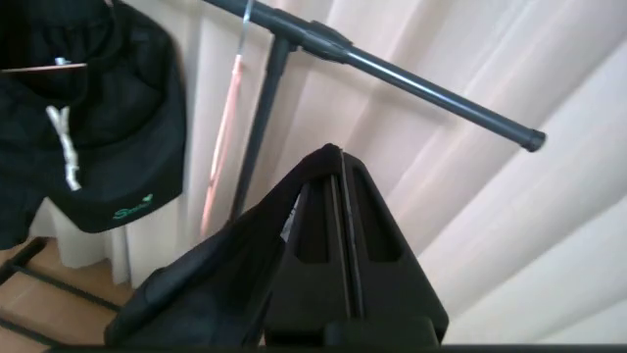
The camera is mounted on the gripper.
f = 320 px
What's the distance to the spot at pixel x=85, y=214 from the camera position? About 64.7 centimetres
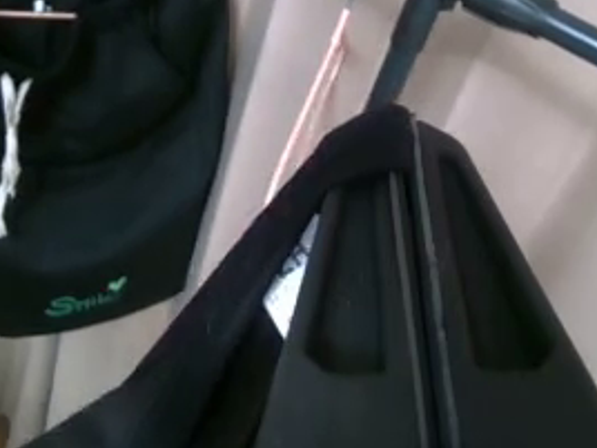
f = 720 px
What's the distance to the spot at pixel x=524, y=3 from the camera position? About 39.4 centimetres
